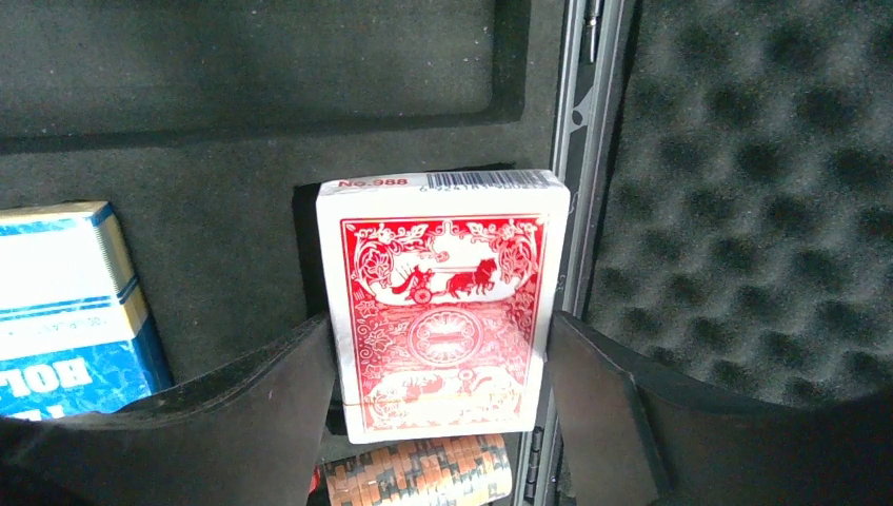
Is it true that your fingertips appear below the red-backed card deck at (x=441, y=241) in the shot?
Yes.
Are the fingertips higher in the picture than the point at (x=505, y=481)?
Yes.
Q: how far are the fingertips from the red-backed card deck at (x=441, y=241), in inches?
Distance is 1.5 in.
